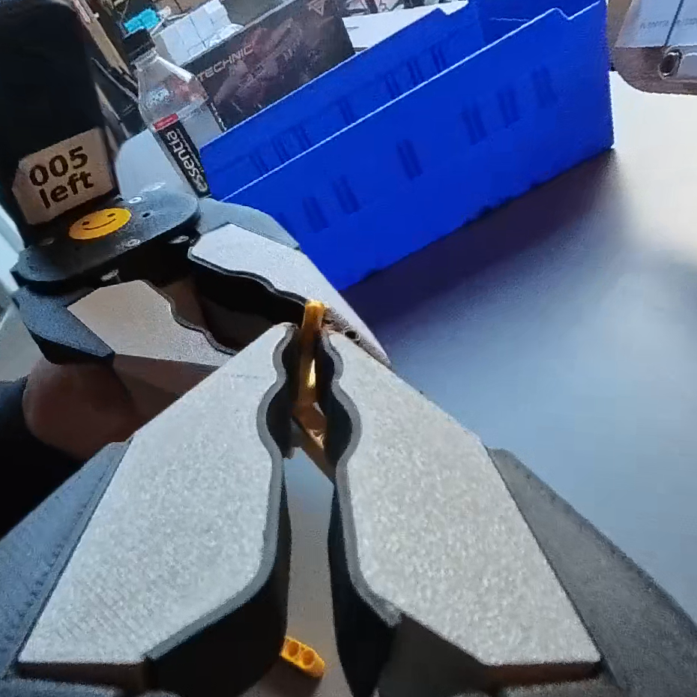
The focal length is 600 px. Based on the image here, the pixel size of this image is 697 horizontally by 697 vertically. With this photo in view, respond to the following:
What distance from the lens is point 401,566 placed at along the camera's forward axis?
7.4 cm

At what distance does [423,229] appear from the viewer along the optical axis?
1.422 ft

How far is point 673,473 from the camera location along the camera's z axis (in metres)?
0.222

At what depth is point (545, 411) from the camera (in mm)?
270

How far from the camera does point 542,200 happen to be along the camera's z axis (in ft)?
1.388

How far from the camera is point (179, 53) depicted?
3450 mm

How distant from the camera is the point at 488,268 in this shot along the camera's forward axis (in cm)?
38.4

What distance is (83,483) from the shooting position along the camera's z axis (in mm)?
84

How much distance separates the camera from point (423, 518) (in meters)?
0.082
